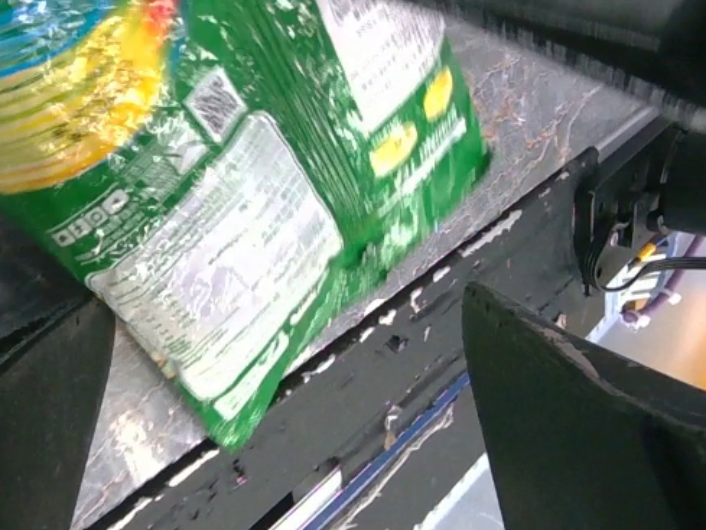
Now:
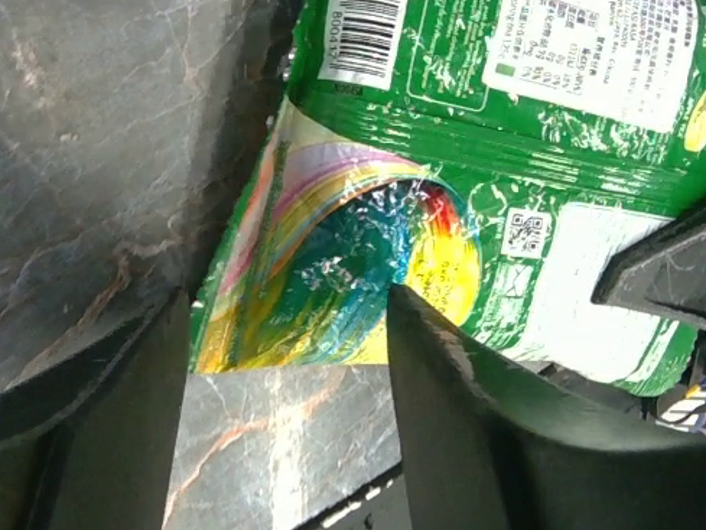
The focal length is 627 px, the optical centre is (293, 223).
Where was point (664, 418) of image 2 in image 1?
[610, 287]
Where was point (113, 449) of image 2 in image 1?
on the gripper
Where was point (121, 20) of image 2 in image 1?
out of view
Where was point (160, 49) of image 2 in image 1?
out of view
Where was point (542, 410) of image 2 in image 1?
on the gripper
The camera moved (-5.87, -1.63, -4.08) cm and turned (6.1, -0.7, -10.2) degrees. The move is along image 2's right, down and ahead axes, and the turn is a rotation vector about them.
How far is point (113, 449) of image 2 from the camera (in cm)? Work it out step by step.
Match in image 1: it moves with the camera, so can't triangulate
Depth: about 8.4 cm
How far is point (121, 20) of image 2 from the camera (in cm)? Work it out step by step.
Match in image 1: out of view, so can't triangulate
Depth: about 12.8 cm
